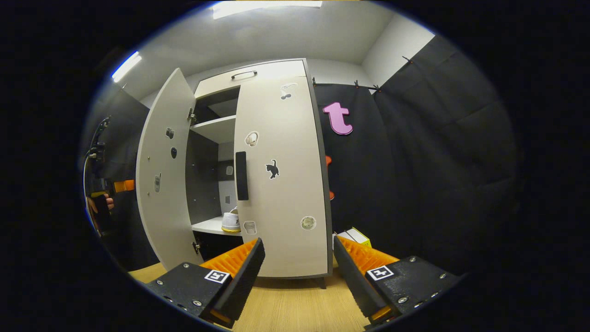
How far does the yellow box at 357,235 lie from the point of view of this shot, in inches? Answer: 20.1
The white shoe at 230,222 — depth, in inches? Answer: 17.2
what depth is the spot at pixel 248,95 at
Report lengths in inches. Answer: 18.1
